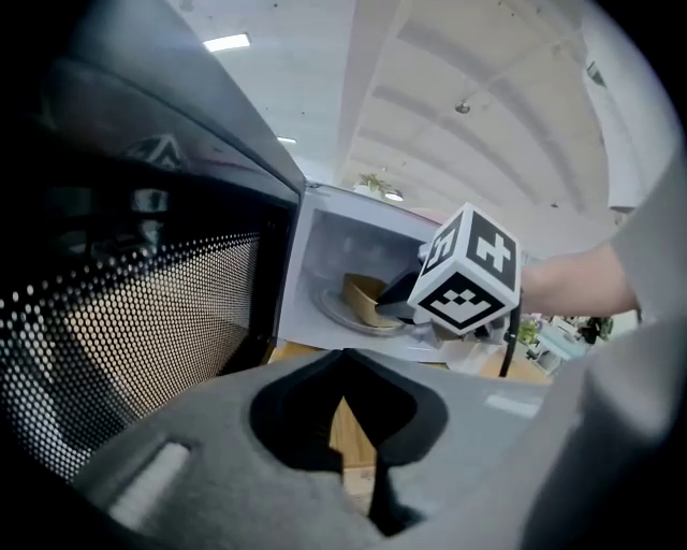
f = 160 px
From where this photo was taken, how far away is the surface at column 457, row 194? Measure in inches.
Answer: Maybe 176.6 in.
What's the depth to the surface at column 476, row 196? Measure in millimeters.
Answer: Roughly 4091 mm.
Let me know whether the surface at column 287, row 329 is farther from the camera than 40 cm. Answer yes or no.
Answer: no
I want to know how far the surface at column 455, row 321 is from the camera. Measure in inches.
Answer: That's 4.6 in.
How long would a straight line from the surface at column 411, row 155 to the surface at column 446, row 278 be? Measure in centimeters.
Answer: I'd say 492.8 cm.
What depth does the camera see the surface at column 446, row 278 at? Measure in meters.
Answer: I'd estimate 0.100 m.
